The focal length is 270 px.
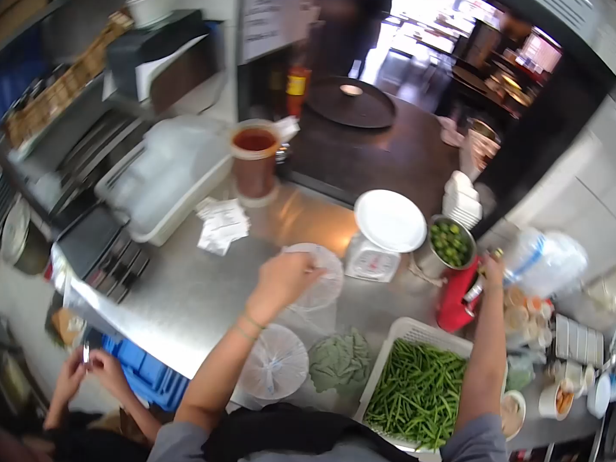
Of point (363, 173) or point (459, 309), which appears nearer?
point (459, 309)

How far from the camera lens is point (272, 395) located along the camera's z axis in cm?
39.4

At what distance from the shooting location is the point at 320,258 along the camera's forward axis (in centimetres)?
56.7

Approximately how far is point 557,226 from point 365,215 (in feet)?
1.755

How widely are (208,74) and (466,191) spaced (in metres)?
0.792

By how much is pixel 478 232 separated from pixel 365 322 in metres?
0.401

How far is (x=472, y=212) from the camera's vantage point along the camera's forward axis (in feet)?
2.047

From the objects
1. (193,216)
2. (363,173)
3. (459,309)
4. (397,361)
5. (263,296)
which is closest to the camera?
(263,296)

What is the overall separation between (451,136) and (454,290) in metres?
0.733

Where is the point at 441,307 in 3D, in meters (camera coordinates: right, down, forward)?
(0.351, 0.207, 0.617)

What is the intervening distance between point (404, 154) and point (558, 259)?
626mm

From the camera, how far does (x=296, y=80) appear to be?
0.744 m

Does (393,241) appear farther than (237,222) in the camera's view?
No

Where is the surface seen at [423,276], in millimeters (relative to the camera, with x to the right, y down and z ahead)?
(314, 127, 666)

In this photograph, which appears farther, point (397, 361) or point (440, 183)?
point (440, 183)

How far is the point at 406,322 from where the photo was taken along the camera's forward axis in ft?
1.681

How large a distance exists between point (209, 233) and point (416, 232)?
499 mm

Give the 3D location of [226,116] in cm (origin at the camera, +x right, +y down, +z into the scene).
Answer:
(-23.3, -31.6, 66.4)

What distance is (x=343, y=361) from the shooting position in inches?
20.42

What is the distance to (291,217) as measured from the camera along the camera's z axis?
28.65 inches

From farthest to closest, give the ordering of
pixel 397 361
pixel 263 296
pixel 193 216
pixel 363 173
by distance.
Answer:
pixel 363 173 → pixel 193 216 → pixel 397 361 → pixel 263 296

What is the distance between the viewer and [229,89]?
1.965 feet

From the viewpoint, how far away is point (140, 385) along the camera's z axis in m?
0.744
